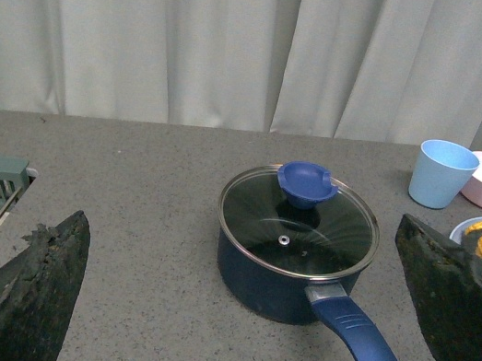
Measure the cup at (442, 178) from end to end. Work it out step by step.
Physical size ≈ 10.6 cm
Edge pixels: (433, 208), (453, 143)
Apparent size = √((453 - 433)² + (208 - 143)²) = 68 px
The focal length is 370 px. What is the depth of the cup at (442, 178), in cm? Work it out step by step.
Distance from the camera = focal length × physical size / apparent size = 370 × 10.6 / 68 = 57.7 cm
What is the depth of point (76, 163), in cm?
59.2
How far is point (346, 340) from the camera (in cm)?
27.3
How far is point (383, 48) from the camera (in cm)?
59.7
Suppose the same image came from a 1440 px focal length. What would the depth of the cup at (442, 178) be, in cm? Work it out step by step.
Distance from the camera = focal length × physical size / apparent size = 1440 × 10.6 / 68 = 224.5 cm
